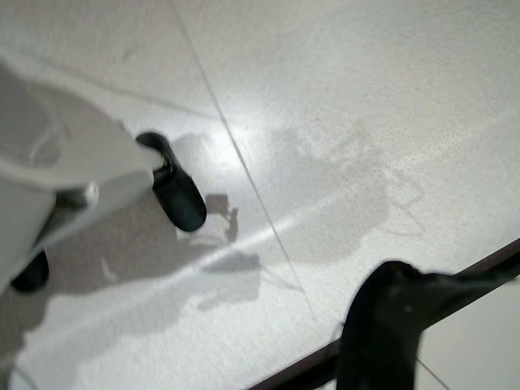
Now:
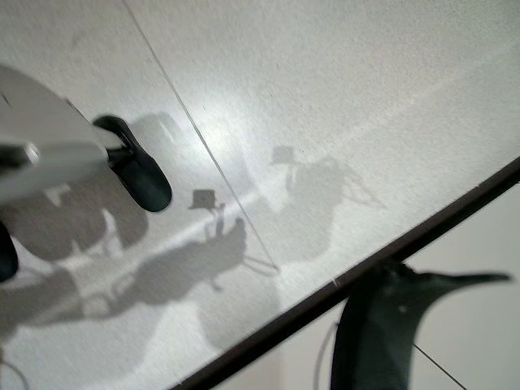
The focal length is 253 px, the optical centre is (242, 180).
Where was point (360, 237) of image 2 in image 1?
hidden
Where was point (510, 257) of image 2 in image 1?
out of view
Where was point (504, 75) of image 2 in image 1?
out of view
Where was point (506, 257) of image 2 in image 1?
out of view
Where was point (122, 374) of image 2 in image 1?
out of view
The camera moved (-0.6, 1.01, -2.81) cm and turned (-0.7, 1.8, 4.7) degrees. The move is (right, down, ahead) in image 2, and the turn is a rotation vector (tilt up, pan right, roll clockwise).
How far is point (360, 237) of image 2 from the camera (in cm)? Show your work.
In image 1: hidden, so can't triangulate
Depth by eye ≈ 29.2 cm
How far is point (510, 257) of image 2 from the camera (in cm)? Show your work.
In image 1: out of view, so can't triangulate
Depth by eye ≈ 29.6 cm
